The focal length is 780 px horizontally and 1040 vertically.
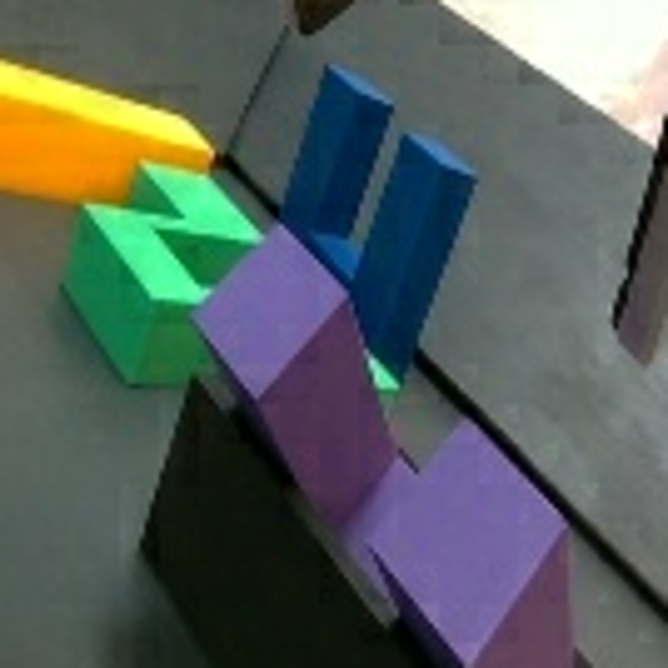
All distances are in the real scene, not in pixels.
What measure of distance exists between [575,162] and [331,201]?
179 mm

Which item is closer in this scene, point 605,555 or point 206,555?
point 206,555

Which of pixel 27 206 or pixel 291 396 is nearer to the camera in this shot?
pixel 291 396

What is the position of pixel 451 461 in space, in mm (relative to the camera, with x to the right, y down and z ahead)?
(25, 20, 168)

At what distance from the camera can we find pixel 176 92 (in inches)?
21.42

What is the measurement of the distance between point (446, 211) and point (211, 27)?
0.880 feet

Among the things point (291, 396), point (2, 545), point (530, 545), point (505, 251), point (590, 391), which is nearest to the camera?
point (530, 545)

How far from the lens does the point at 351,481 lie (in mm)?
232

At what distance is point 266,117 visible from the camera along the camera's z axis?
592 millimetres

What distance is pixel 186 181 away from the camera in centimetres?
41.7

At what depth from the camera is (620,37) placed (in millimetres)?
570

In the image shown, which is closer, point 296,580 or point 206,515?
point 296,580

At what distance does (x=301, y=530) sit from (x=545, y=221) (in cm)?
33.0

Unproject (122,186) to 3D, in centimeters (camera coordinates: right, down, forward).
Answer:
(-11.2, -5.9, 43.0)

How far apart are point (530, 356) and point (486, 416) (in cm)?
3.9

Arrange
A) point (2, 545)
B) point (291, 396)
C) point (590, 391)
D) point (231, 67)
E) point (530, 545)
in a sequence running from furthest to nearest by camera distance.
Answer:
point (231, 67)
point (590, 391)
point (2, 545)
point (291, 396)
point (530, 545)

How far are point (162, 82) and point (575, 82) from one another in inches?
12.19

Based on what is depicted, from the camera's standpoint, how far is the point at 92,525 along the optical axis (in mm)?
251

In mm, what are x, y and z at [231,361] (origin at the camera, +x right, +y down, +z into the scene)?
(-24, 5, 196)

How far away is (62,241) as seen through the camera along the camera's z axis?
38.1 centimetres

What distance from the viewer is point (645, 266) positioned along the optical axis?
10.8 centimetres

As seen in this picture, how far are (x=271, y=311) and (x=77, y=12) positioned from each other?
1.173ft

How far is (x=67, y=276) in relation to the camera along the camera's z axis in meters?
0.346
